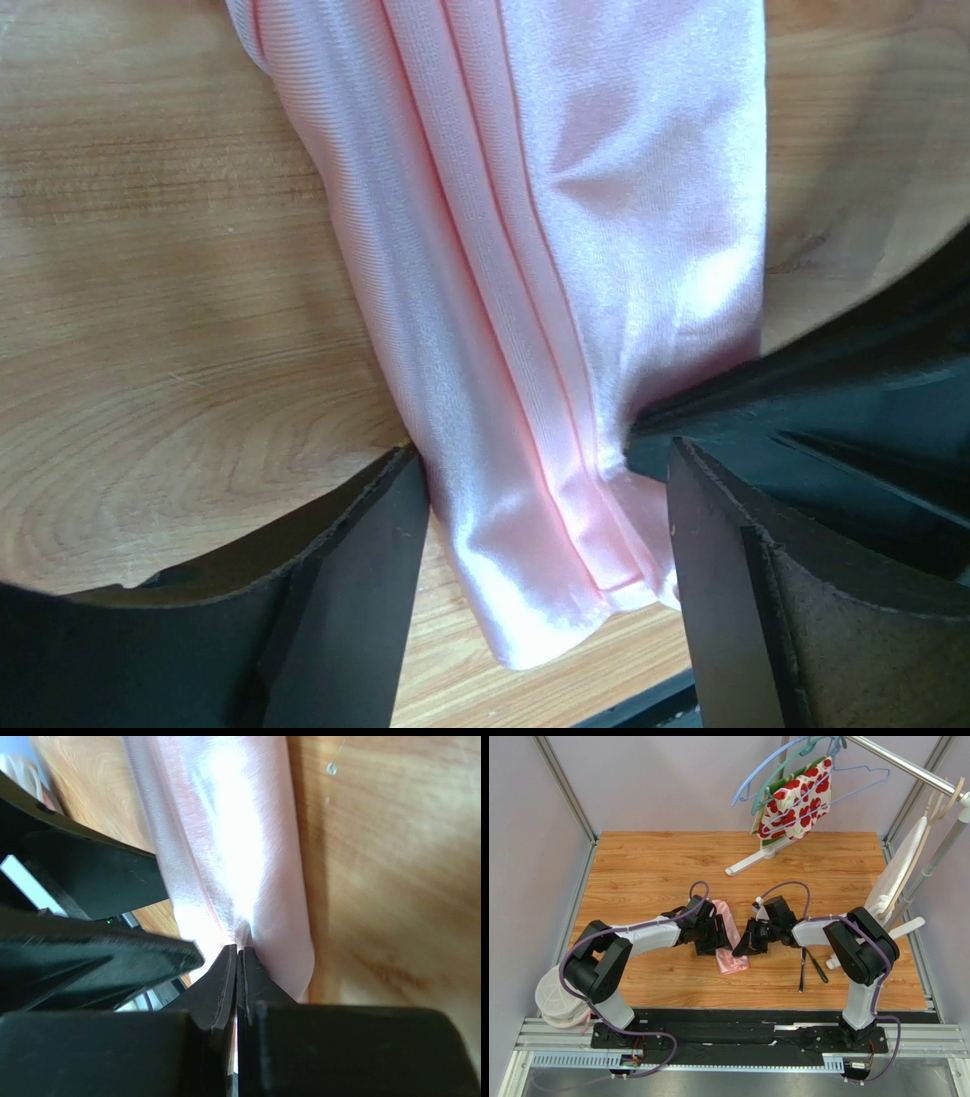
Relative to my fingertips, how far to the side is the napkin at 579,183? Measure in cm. right 0.6
